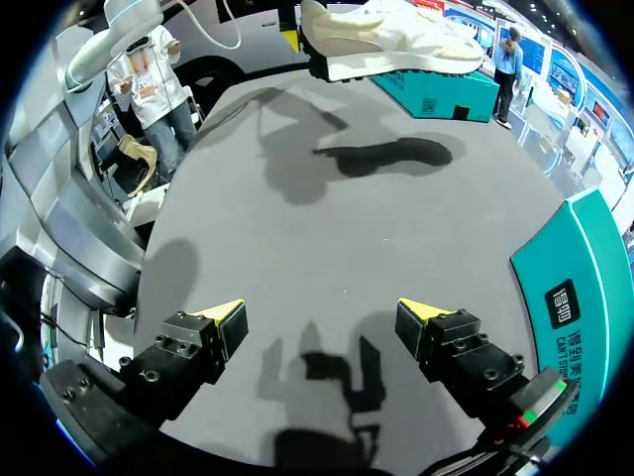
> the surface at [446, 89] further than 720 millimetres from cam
No
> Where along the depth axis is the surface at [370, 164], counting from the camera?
Roughly 355 millimetres
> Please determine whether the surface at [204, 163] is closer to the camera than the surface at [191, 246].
No
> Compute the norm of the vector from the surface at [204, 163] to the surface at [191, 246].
Roughly 230 millimetres
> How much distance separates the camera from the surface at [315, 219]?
Roughly 299 millimetres
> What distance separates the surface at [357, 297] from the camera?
Roughly 232 millimetres
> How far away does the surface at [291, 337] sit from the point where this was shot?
Roughly 212 millimetres
